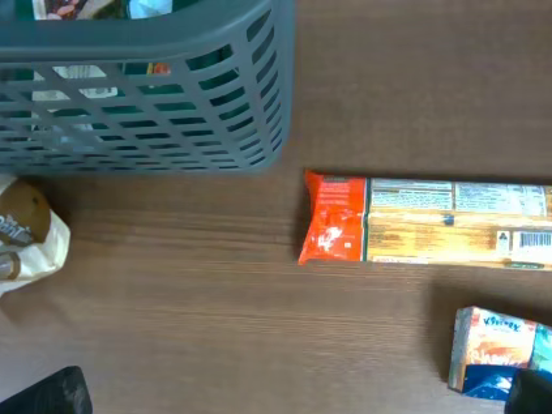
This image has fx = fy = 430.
Distance from the claw tips to the rice bag at x=385, y=221 is estimated at 31.8 centimetres.
